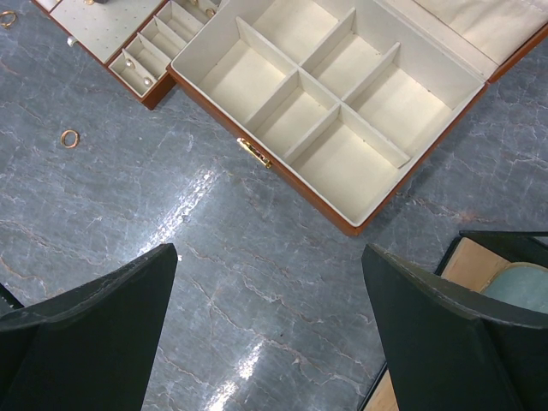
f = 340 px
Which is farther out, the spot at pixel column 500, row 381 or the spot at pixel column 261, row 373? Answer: the spot at pixel column 261, row 373
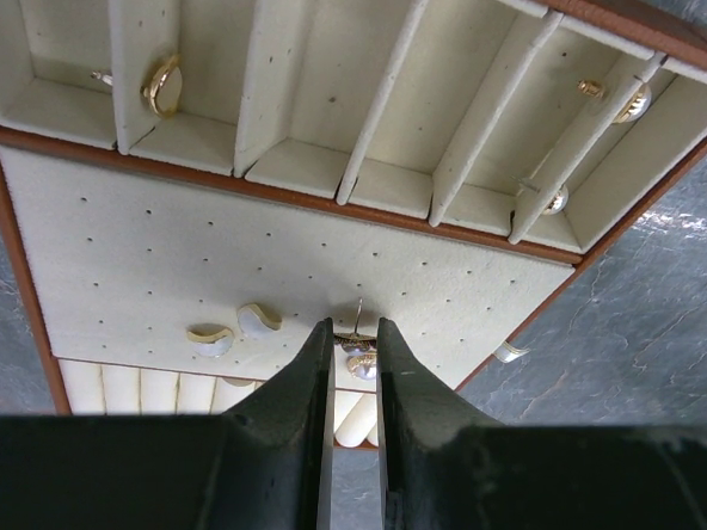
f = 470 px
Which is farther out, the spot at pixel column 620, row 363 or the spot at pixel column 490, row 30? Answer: the spot at pixel column 620, row 363
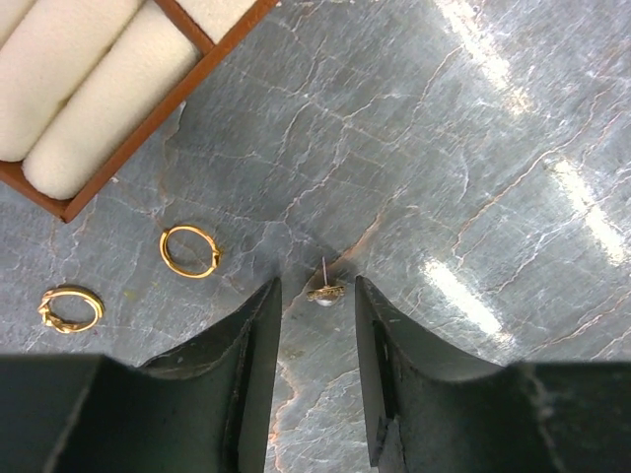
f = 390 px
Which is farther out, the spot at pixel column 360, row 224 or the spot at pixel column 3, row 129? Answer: the spot at pixel column 360, row 224
